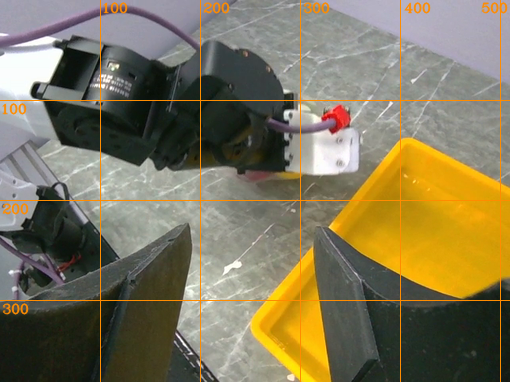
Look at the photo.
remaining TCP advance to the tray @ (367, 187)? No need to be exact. 10 in
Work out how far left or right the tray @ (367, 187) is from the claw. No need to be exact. Right by 6 in
